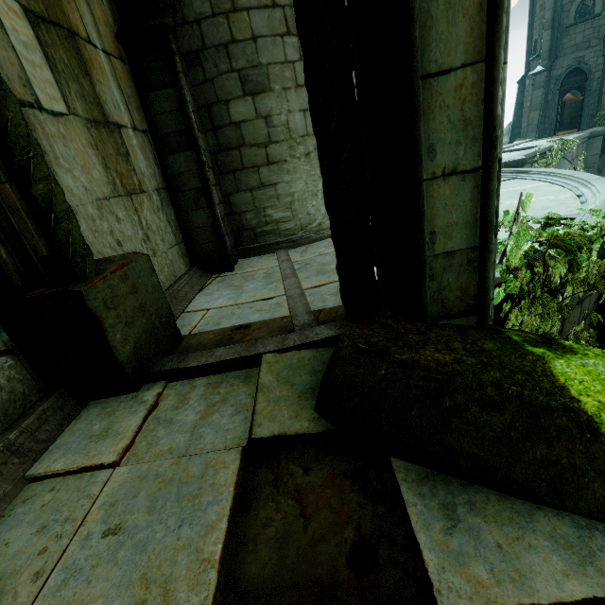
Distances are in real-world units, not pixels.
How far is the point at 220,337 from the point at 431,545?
2530 millimetres

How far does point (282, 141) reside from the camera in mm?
5828

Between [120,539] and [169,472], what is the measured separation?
338 mm

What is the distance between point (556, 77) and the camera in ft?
61.2

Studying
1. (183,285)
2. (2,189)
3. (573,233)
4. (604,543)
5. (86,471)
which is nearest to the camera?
(604,543)

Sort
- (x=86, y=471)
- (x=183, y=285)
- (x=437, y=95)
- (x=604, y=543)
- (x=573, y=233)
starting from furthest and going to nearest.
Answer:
1. (x=183, y=285)
2. (x=573, y=233)
3. (x=86, y=471)
4. (x=437, y=95)
5. (x=604, y=543)

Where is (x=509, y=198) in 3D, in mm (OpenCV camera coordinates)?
(4381, -2185, 6387)

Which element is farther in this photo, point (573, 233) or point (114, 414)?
point (573, 233)

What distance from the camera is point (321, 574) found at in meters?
1.18

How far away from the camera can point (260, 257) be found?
20.2ft

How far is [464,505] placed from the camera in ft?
4.23

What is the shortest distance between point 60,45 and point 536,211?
702 cm

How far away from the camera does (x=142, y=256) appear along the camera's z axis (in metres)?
2.87

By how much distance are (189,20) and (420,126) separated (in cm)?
558

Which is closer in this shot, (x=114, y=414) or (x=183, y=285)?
(x=114, y=414)

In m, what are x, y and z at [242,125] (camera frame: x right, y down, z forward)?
(-1.12, -3.30, 5.62)

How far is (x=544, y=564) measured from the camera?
1.07 metres

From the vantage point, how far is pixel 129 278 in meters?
2.62

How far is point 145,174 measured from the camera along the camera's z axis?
15.1 feet

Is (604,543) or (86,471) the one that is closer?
(604,543)

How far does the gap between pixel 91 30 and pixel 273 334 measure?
466cm

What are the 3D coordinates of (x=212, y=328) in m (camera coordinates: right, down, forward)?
(-1.05, 0.30, 3.53)

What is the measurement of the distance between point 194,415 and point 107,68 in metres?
4.86
